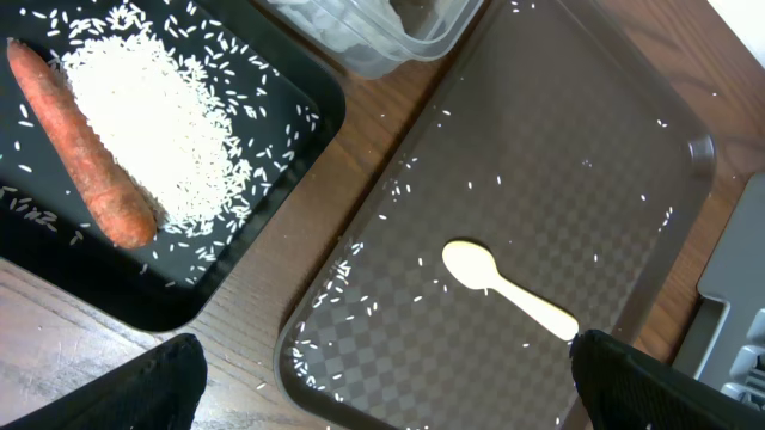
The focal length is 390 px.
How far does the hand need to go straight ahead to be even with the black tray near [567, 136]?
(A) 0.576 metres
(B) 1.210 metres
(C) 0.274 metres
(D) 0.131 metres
(C) 0.274 metres
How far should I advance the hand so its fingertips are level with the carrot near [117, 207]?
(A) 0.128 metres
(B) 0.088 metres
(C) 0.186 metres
(A) 0.128 metres
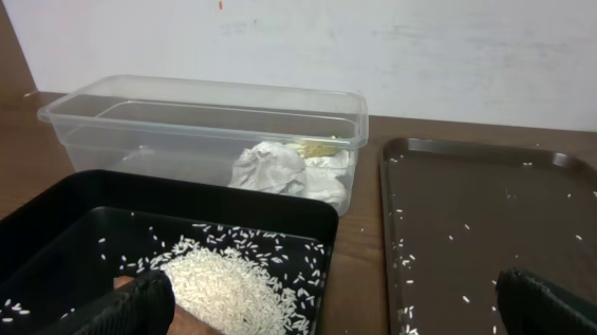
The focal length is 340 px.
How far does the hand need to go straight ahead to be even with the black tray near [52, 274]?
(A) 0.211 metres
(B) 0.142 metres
(B) 0.142 metres
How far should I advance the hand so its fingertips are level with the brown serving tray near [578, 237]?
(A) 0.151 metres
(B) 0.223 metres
(B) 0.223 metres
